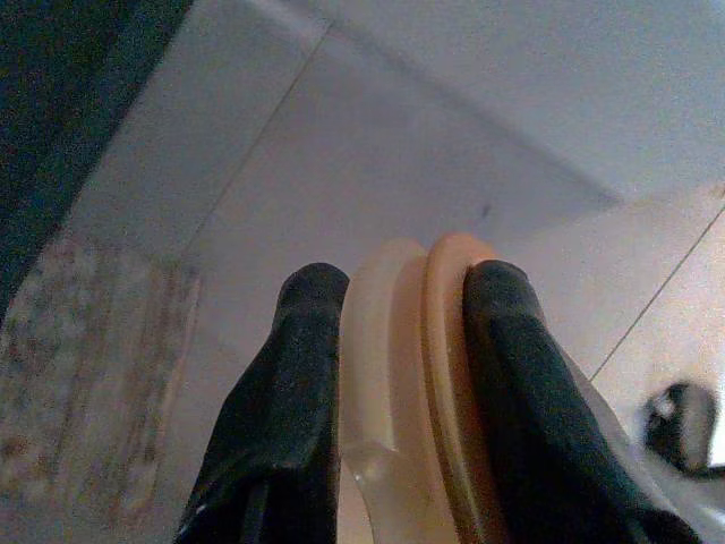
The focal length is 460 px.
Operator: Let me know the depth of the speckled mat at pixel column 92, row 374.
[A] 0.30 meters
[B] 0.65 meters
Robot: [B] 0.65 meters
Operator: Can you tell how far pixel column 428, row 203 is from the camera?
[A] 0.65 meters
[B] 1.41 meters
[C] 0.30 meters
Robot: [A] 0.65 meters
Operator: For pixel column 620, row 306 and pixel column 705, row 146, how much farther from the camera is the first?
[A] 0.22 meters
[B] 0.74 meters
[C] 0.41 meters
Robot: [A] 0.22 meters
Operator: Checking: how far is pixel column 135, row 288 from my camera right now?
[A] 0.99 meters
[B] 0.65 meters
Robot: [B] 0.65 meters
